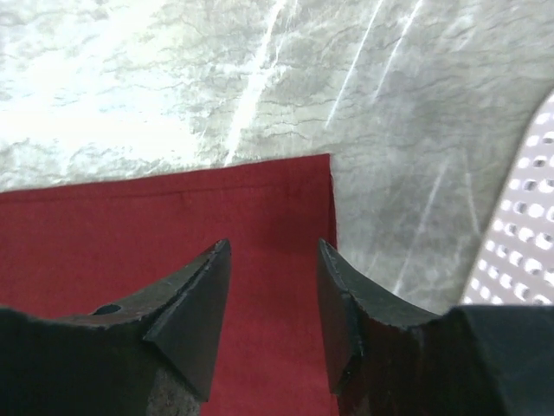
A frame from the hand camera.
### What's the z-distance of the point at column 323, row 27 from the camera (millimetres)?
165 millimetres

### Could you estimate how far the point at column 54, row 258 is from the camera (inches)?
7.1 inches

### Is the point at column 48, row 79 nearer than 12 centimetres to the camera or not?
nope

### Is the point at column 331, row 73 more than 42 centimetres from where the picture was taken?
nope

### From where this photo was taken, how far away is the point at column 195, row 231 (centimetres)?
18.4 centimetres

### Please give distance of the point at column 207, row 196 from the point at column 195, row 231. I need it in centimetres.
2.1 centimetres

